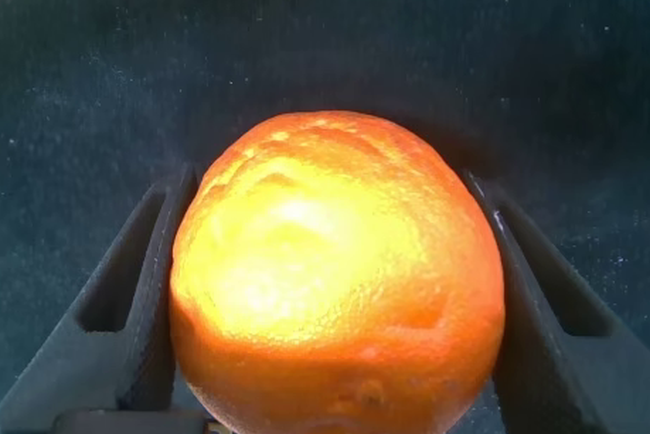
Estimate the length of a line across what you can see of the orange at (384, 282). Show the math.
Real span ≈ 6.2 cm
Opposite edges: (170, 282), (502, 282)
Apparent span = 502 − 170 = 332 px
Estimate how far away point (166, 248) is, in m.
0.095
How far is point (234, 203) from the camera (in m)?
0.085
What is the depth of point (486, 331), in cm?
8.2
